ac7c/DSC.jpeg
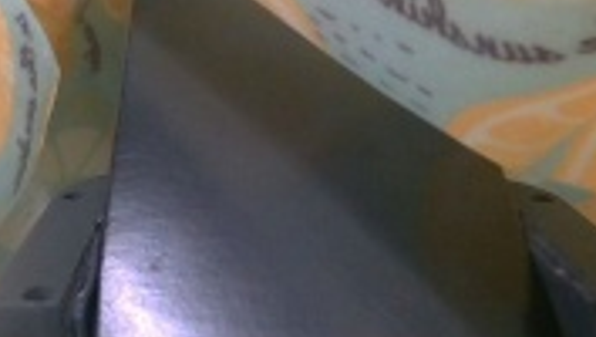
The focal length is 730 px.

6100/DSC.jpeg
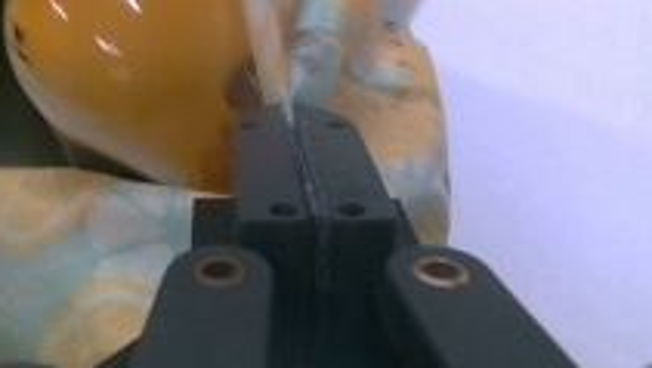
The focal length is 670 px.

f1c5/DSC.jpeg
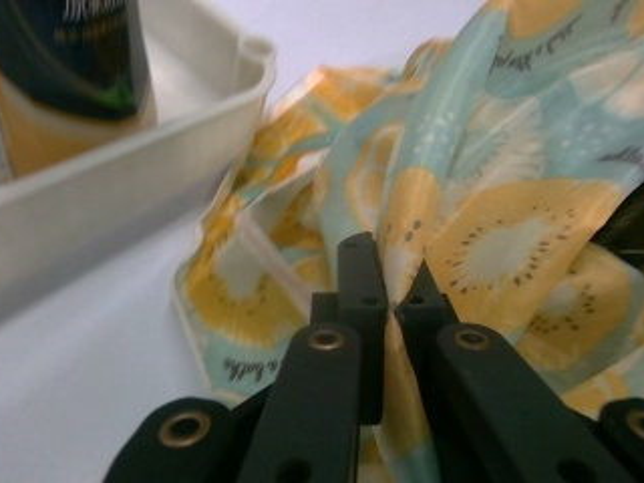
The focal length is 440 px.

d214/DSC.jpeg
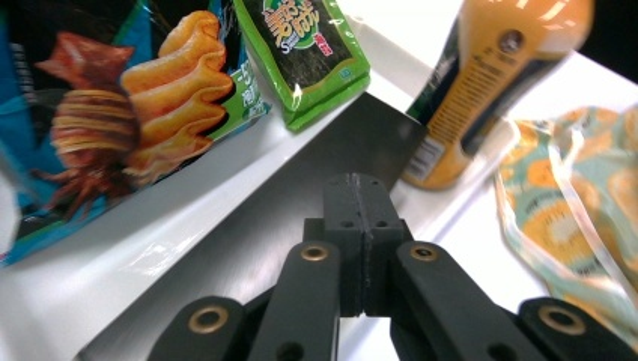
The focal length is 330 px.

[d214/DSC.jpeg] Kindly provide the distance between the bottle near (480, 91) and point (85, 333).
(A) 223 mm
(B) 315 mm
A
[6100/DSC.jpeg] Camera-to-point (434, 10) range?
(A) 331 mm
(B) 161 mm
A
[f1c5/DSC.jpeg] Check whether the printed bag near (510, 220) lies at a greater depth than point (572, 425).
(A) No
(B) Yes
B
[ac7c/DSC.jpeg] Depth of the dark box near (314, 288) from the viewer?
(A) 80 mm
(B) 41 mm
A
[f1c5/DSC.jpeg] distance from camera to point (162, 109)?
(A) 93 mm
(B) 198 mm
B
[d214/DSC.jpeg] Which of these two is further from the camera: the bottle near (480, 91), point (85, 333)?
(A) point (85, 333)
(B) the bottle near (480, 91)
B
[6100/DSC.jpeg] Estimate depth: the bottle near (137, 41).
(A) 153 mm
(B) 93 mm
B
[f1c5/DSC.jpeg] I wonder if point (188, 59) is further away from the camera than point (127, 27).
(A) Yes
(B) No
A
